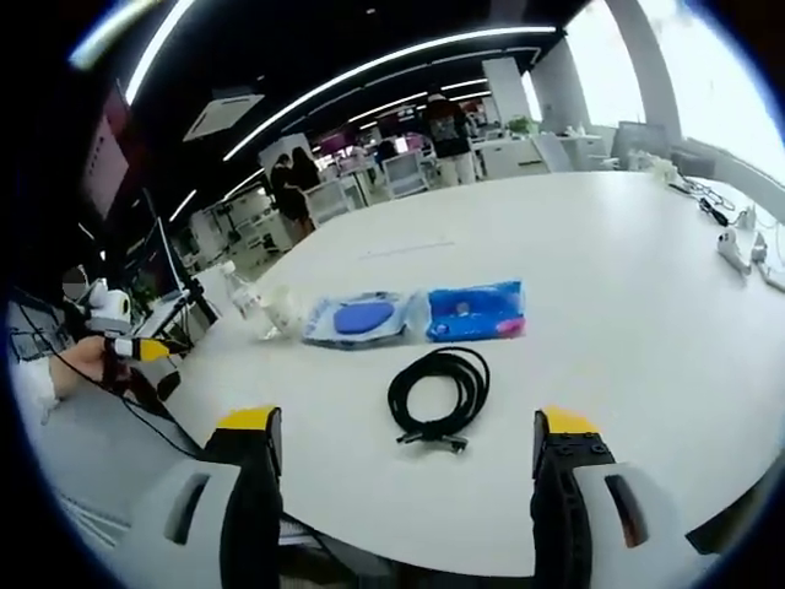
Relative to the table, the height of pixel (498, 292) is 27 mm.
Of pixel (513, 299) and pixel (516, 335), pixel (513, 299) is higher.
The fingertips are 121 mm off the table.
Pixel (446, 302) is 28 mm above the table.
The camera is 236 mm above the table.
